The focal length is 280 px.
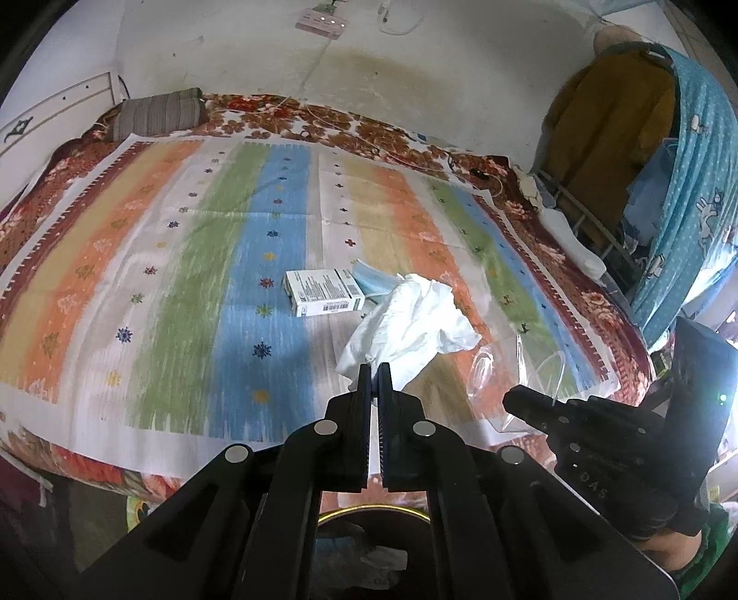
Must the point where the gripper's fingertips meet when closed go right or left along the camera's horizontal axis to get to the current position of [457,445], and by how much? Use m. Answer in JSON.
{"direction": "right", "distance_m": 0.022}

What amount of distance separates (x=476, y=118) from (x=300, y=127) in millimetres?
780

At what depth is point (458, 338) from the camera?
0.180 m

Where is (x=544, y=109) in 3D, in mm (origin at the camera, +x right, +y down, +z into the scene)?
(844, -963, 954)

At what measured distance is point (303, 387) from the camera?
301mm

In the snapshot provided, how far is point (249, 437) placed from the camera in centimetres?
24.4

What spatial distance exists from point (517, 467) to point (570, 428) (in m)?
0.112

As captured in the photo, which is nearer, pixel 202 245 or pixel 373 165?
pixel 202 245

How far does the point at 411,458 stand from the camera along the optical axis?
65 mm

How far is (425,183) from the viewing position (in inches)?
34.22

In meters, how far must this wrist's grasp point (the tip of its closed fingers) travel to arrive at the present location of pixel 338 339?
0.235

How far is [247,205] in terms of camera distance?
493 mm

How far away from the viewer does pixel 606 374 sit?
49.7 cm

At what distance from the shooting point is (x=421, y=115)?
3.293 ft

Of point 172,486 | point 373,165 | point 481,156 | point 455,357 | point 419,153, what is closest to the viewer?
point 172,486

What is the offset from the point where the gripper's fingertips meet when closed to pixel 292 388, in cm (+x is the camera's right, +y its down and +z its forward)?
(-9.0, 5.8, 16.5)

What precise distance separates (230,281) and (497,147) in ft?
4.363

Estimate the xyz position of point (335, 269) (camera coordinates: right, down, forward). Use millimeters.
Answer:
(-58, -53, 422)

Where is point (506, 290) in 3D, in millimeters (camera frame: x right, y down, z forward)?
(298, -34, 588)

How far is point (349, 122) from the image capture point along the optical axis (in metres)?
0.936

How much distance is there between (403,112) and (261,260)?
98.9cm

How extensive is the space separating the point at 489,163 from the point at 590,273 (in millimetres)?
674

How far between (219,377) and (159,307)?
0.135 meters

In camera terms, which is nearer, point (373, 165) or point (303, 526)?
point (303, 526)

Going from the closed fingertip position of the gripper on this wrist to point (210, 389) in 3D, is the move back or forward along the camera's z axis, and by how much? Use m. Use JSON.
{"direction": "forward", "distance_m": 0.128}

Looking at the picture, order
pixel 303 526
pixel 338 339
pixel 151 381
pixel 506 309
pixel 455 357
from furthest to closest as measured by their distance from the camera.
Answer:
pixel 506 309 → pixel 455 357 → pixel 338 339 → pixel 151 381 → pixel 303 526

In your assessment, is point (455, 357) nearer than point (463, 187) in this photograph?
Yes
